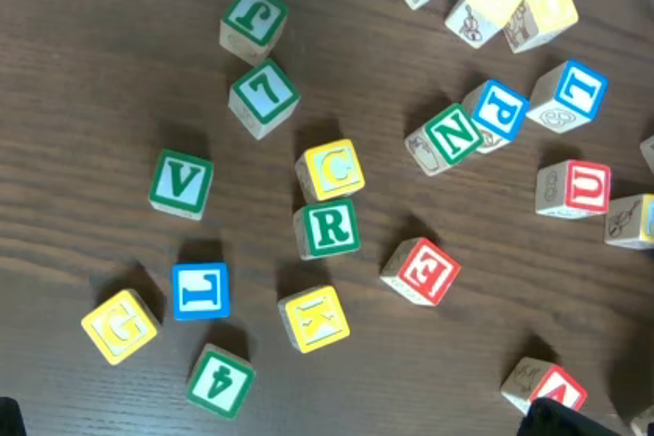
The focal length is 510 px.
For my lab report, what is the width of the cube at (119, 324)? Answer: The span of the cube at (119, 324) from edge to edge is 3.3 centimeters.
